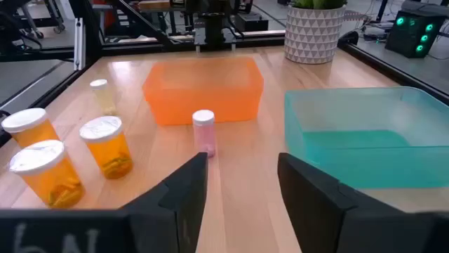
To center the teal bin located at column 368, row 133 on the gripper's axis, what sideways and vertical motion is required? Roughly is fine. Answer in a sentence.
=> In the gripper frame, pointing the fingers straight at the teal bin located at column 368, row 133 calls for a shift of 21cm to the right and 7cm down.
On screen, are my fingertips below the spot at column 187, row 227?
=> No.
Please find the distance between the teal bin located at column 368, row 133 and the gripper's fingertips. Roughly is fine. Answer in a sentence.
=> The distance from the fingertips to the teal bin located at column 368, row 133 is 31cm.
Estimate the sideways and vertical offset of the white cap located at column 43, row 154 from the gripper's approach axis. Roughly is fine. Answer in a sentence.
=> The in-plane displacement from the gripper axis to the white cap located at column 43, row 154 amounts to 19cm to the left and 5cm down.
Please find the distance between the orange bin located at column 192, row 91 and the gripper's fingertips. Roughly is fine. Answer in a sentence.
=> The distance from the fingertips to the orange bin located at column 192, row 91 is 24cm.
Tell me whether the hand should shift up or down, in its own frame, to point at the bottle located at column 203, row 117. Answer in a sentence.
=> For pointing at the bottle located at column 203, row 117, the required vertical shift in the gripper's frame is down.
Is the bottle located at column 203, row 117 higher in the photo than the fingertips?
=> Yes.
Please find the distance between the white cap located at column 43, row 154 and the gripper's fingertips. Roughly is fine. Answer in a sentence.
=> The distance from the fingertips to the white cap located at column 43, row 154 is 22cm.
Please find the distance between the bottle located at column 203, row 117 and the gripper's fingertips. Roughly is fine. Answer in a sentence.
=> The distance from the fingertips to the bottle located at column 203, row 117 is 18cm.
